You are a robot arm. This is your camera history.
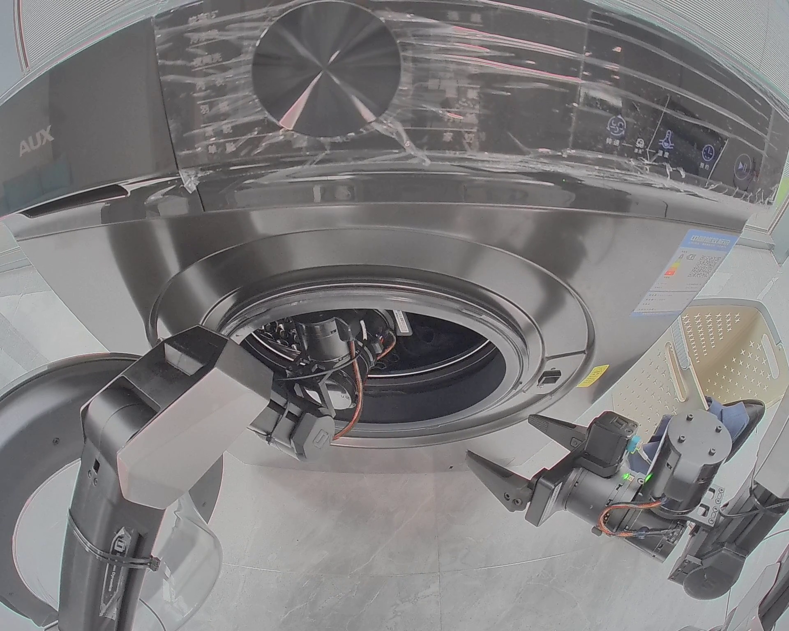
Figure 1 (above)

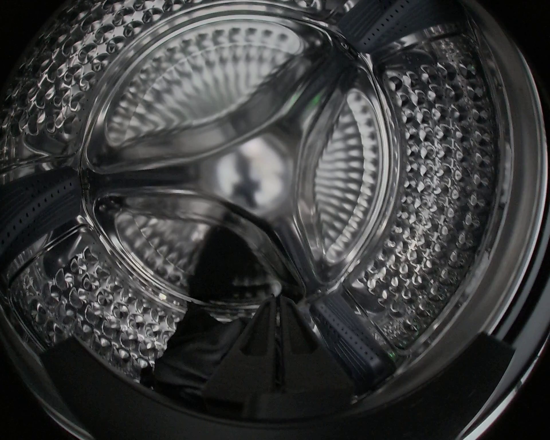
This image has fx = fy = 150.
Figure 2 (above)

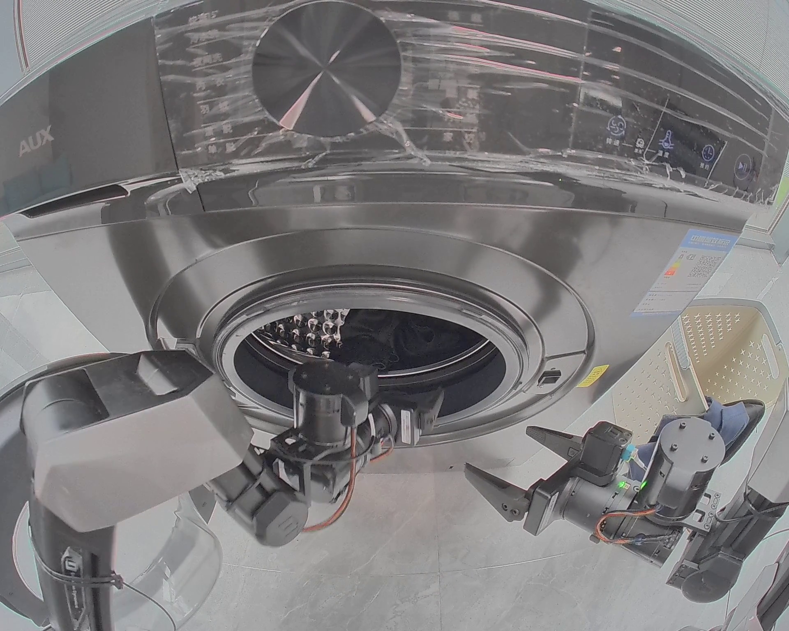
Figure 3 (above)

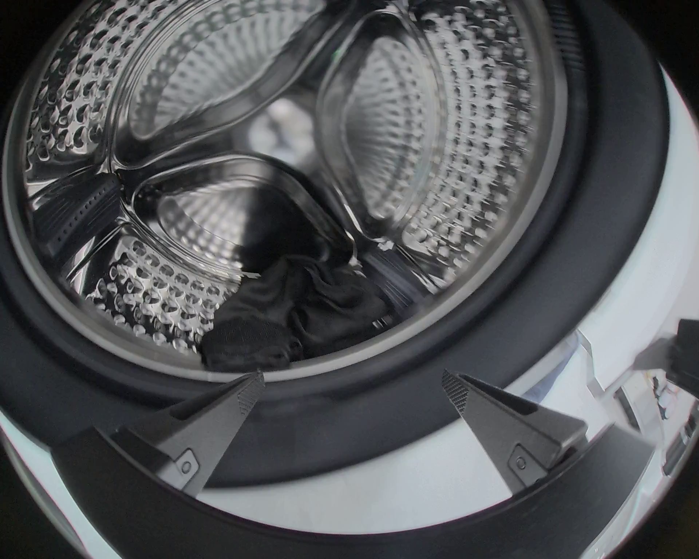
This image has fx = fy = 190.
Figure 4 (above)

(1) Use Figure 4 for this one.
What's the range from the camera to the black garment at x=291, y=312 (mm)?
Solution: Estimated at 192 mm.
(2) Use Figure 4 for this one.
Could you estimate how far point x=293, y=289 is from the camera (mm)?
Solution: It's roughly 215 mm from the lens.
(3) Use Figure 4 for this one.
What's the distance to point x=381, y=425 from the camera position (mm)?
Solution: Around 99 mm.
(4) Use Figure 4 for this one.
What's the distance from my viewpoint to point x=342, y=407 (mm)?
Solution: The depth is 111 mm.
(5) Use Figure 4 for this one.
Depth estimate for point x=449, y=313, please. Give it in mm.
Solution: 133 mm, roughly.
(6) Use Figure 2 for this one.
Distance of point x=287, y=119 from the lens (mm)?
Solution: Estimated at 138 mm.
